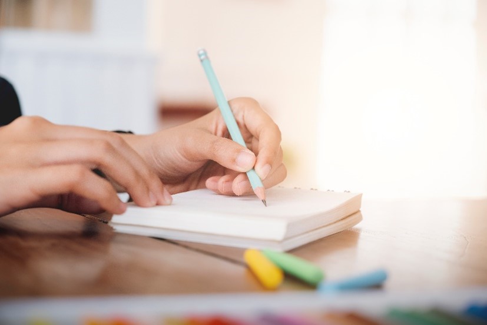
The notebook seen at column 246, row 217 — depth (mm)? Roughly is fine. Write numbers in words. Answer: Four hundred ninety-nine millimetres.
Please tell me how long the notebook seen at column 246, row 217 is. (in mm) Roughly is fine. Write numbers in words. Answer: One hundred sixty-five millimetres.
